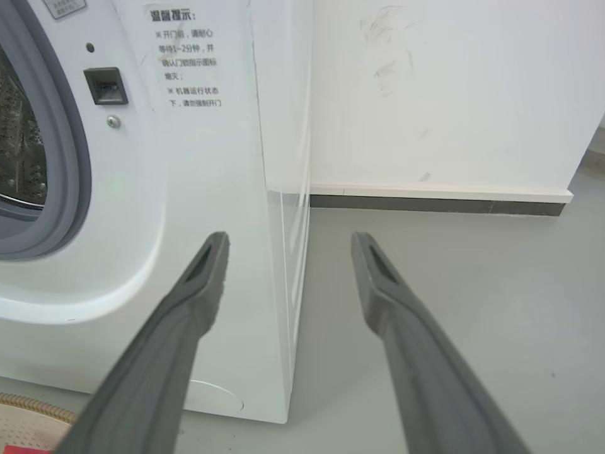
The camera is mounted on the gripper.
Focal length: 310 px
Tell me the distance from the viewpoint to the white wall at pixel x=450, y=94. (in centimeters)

70.6 centimeters

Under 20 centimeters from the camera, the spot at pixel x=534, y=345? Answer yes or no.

No

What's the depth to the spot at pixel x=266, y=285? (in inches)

10.2 inches

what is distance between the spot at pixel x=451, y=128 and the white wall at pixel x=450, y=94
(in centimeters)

8.0 centimeters

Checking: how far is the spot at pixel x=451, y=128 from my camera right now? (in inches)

29.5 inches

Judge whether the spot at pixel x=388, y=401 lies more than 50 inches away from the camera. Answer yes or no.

No

